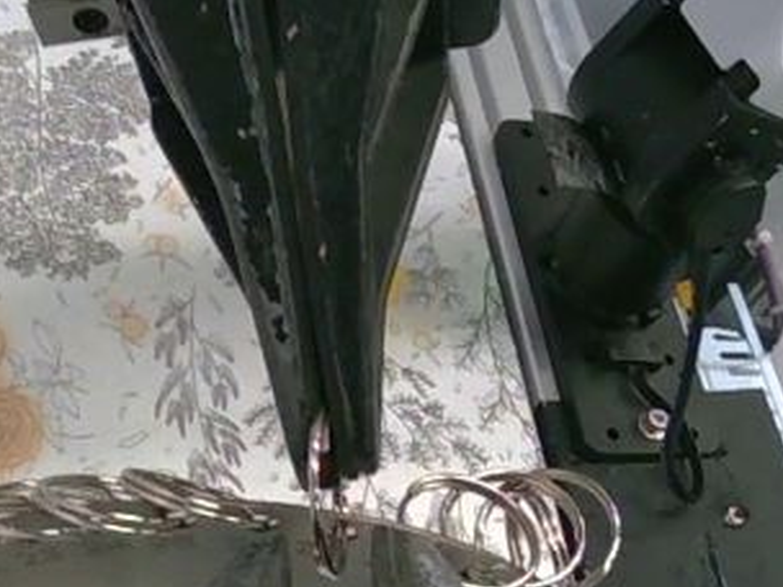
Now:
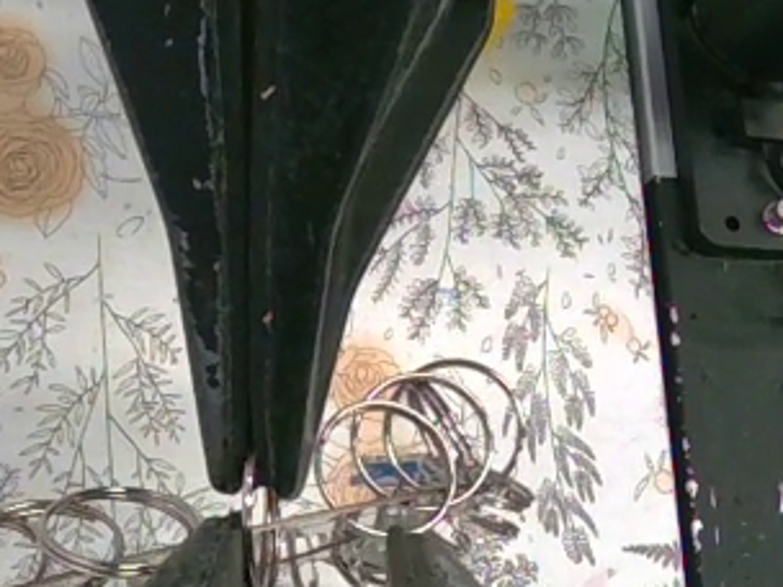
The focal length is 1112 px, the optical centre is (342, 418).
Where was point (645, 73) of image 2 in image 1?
[521, 317]
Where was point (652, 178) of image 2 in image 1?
[539, 403]
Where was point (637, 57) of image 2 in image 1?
[513, 305]
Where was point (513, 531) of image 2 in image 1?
out of view
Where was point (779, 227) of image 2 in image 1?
[653, 434]
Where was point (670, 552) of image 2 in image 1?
out of view
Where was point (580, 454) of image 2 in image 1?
out of view
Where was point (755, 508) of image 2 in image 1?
out of view
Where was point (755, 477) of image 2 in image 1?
out of view
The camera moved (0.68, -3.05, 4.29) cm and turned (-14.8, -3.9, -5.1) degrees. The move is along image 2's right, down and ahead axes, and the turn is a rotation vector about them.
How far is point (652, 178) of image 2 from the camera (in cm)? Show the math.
In image 1: (539, 403)
Lens distortion: small
Corrected for the turn = (539, 403) rotated by (14.8, 3.9, 5.1) degrees = (641, 128)
Shift in y = 128 − 178 = -50 px
Pixels from centre = 128 − 418 = -290 px
Depth = (focal length × move down − pixels from centre × move ahead) / shift = (1112 × (-3.05) − (-290) × 4.29) / (-50) = (-3391.6 − (-1244.1)) / (-50) = -2147.5 / (-50) = 43.0 cm
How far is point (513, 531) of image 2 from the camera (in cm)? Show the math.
In image 1: out of view, so can't triangulate
Estimated depth ≈ 38.7 cm
